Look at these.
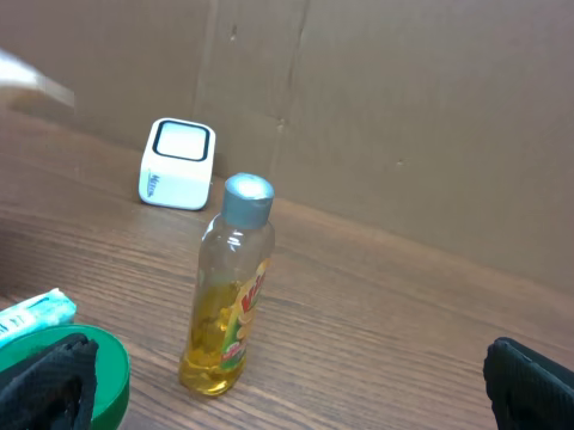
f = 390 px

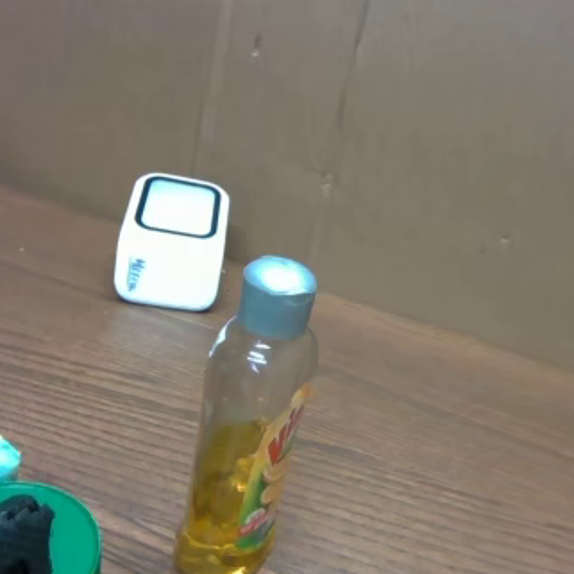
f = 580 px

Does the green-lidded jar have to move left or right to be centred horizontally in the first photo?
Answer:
right
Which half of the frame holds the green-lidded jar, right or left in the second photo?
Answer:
left
